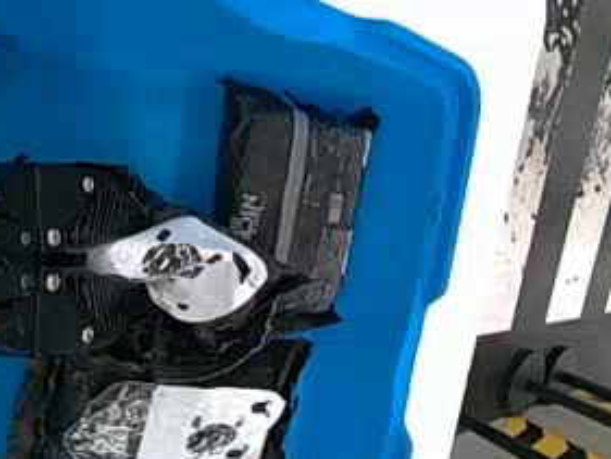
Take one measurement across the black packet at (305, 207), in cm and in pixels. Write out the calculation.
Real size ≈ 7.1 cm
Endpoints: (218, 190), (356, 218)
Size in pixels = √((356 - 218)² + (218 - 190)²) = 141 px
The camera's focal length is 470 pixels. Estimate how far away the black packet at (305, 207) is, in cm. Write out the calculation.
Distance from the camera = focal length · real size / size in pixels = 470 · 7.1 / 141 = 23.7 cm
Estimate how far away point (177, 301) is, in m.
0.19
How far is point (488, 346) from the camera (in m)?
2.00
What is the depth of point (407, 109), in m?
0.24
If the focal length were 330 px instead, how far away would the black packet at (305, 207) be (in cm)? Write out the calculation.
Distance from the camera = focal length · real size / size in pixels = 330 · 7.1 / 141 = 16.6 cm
